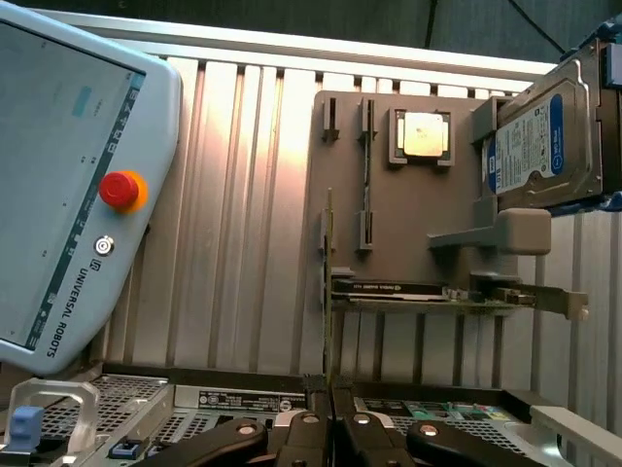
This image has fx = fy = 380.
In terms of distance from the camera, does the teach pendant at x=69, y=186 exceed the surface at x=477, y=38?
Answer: No
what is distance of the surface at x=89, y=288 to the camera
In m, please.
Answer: 0.328m or so.
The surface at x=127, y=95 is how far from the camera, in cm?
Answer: The surface at x=127, y=95 sits about 34.0cm away.
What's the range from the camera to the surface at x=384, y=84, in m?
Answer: Maybe 0.393m.
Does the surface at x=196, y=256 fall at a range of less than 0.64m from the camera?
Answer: Yes
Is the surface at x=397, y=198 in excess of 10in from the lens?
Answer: Yes
